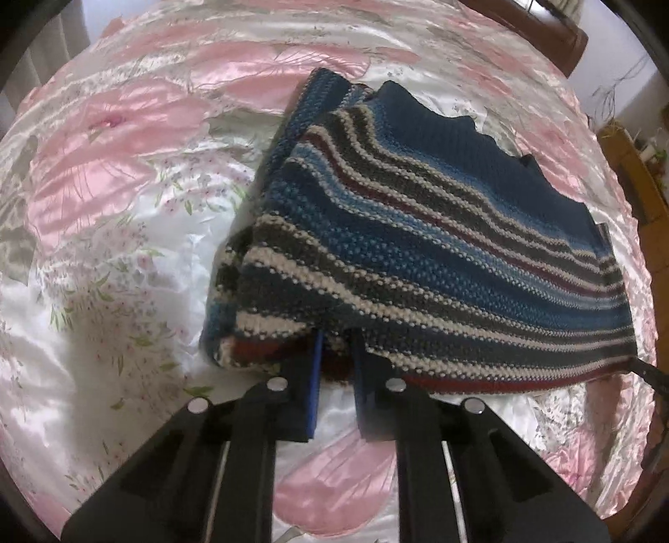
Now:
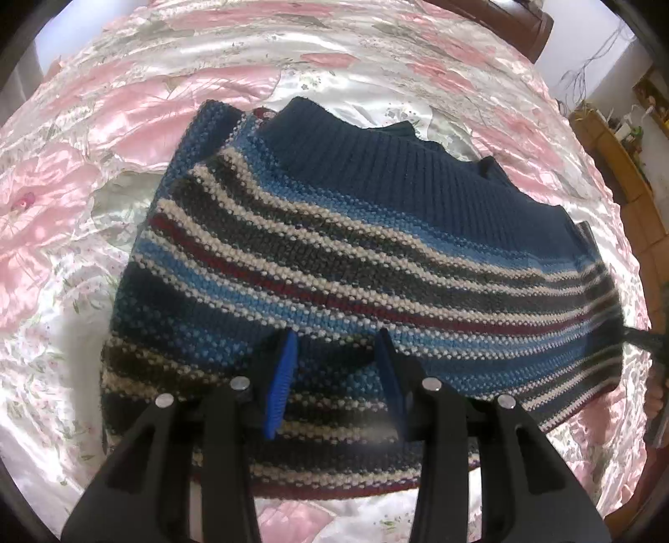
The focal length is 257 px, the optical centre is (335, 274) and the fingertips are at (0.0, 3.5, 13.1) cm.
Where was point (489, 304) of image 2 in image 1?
[534, 255]
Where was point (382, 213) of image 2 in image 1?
[462, 175]
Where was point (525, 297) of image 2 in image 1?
[558, 258]
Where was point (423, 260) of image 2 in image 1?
[490, 213]
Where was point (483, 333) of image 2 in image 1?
[532, 272]
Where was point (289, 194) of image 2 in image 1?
[396, 149]
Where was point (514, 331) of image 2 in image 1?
[553, 278]
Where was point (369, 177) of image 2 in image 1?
[448, 150]
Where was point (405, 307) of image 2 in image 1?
[483, 240]
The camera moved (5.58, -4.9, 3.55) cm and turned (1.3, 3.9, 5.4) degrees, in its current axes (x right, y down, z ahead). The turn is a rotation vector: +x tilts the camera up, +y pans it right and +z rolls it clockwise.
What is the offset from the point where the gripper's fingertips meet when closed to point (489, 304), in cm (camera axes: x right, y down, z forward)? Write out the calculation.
Match in image 1: (534, 255)
Lens distortion: too large to triangulate
Estimated depth ≈ 15.5 cm
Right of the camera ≈ 10.7 cm
Down from the camera ≈ 2.1 cm
From the fingertips = (right, down, depth) - fingertips = (10.7, 2.1, 15.5) - (0.0, 3.5, 13.1) = (10.7, -1.4, 2.4) cm
Would closing now pinch that exact spot? no
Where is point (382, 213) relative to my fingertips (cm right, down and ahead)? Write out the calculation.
Match in image 1: (462, 175)
Lens distortion: too large to triangulate
Estimated depth ≈ 16.1 cm
Right of the camera ≈ 3.1 cm
Down from the camera ≈ -4.0 cm
From the fingertips = (right, down, depth) - fingertips = (3.1, -4.0, 16.1) - (0.0, 3.5, 13.1) = (3.1, -7.5, 3.0) cm
Would closing now pinch that exact spot? no
